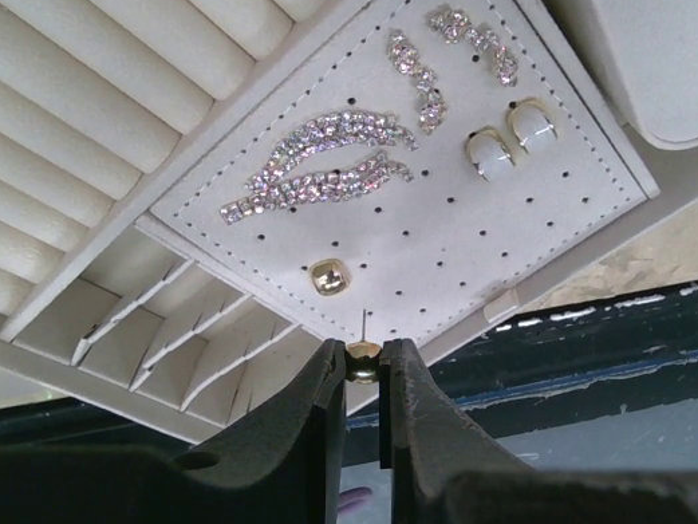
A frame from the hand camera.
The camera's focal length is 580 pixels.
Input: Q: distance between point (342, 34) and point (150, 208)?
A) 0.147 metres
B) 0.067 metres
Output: B) 0.067 metres
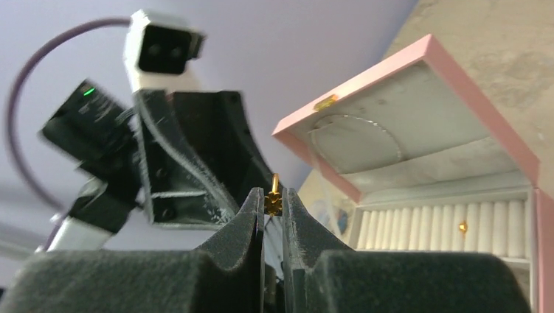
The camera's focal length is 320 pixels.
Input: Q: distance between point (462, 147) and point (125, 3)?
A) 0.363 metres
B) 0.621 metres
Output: B) 0.621 metres
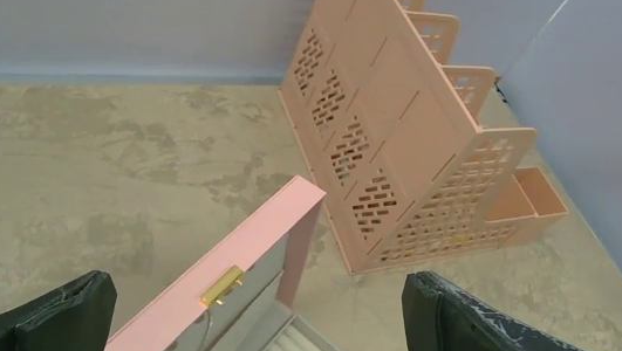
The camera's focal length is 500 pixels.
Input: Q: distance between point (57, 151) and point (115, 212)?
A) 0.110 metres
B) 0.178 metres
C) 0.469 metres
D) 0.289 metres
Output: A) 0.110 metres
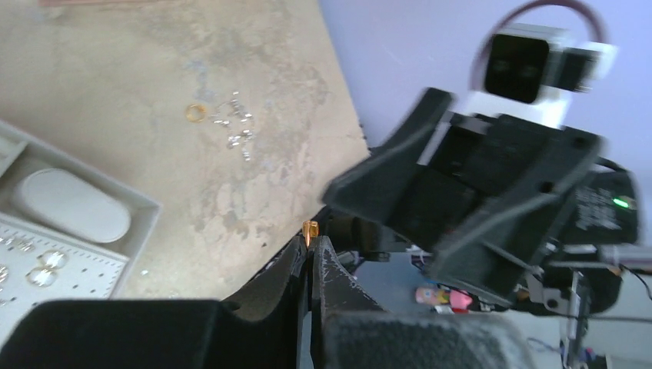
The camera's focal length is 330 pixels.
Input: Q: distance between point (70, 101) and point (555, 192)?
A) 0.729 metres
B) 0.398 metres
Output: B) 0.398 metres
